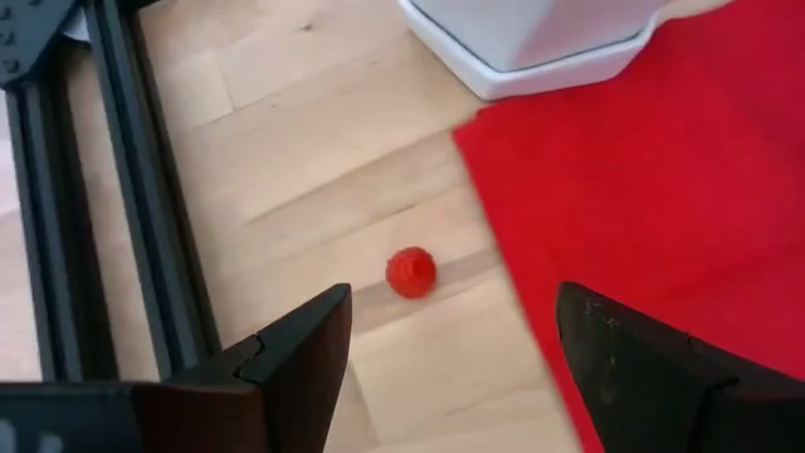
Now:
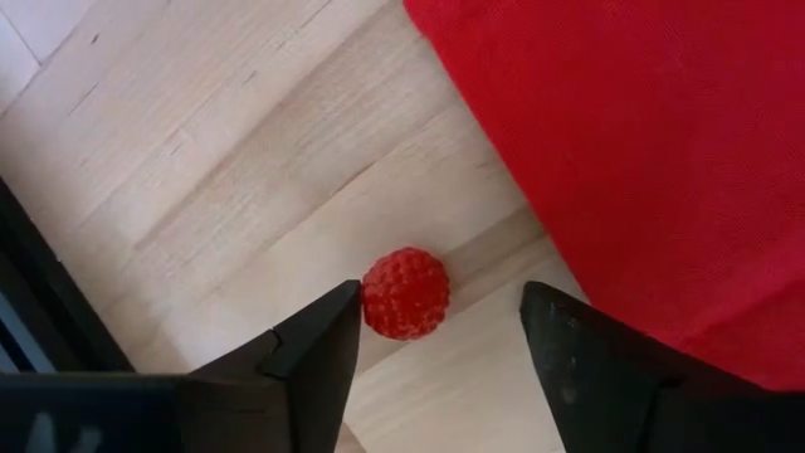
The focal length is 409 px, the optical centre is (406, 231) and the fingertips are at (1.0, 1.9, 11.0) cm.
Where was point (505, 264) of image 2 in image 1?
[475, 277]
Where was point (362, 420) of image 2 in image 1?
[362, 362]
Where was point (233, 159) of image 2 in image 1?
[329, 186]
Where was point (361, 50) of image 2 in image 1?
[425, 148]
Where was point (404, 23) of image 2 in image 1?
[451, 140]
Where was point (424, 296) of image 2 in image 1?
[427, 279]
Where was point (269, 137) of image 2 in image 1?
[356, 179]
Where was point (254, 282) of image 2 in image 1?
[317, 257]
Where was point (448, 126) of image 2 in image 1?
[461, 195]
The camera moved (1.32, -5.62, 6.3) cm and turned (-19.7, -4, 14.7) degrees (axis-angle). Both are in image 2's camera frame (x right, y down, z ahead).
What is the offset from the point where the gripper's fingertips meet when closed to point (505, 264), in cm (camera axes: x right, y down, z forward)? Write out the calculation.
In image 1: (475, 277)
Lens distortion: small
With the camera's turn undone = (475, 277) rotated by (19.7, 4, -14.7) degrees = (498, 112)
Shift in y = 112 − 264 = -152 px
Pixels from centre = 112 − 231 = -119 px
Depth = (focal length × move down − pixels from centre × move ahead) ÷ shift = (409 × (-5.62) − (-119) × 6.3) ÷ (-152) = (-2298.58 − (-749.7)) ÷ (-152) = -1548.88 ÷ (-152) = 10.2 cm
Right of the camera = (x − centre x) × depth ÷ focal length = (505 − 406) × 10.2 ÷ 409 = 2.5 cm
Down from the camera = (y − centre y) × depth ÷ focal length = (264 − 231) × 10.2 ÷ 409 = 0.8 cm
Offset = (right, down, depth) − fingertips = (2.5, 0.8, 10.2) − (1.0, 1.9, 11.0) = (1.5, -1.1, -0.8) cm
If I closed now, would that point be between the fingertips? maybe
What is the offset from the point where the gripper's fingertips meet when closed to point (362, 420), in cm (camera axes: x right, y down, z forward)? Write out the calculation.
In image 1: (362, 362)
Lens distortion: small
With the camera's turn undone = (362, 362) rotated by (19.7, 4, -14.7) degrees = (407, 221)
Shift in y = 221 − 420 = -199 px
Pixels from centre = 221 − 231 = -10 px
Depth = (focal length × move down − pixels from centre × move ahead) ÷ shift = (409 × (-5.62) − (-10) × 6.3) ÷ (-199) = (-2298.58 − (-63)) ÷ (-199) = -2235.58 ÷ (-199) = 11.2 cm
Right of the camera = (x − centre x) × depth ÷ focal length = (362 − 406) × 11.2 ÷ 409 = -1.2 cm
Down from the camera = (y − centre y) × depth ÷ focal length = (420 − 231) × 11.2 ÷ 409 = 5.2 cm
Offset = (right, down, depth) − fingertips = (-1.2, 5.2, 11.2) − (1.0, 1.9, 11.0) = (-2.2, 3.3, 0.2) cm
If I closed now, would that point be between the fingertips? no
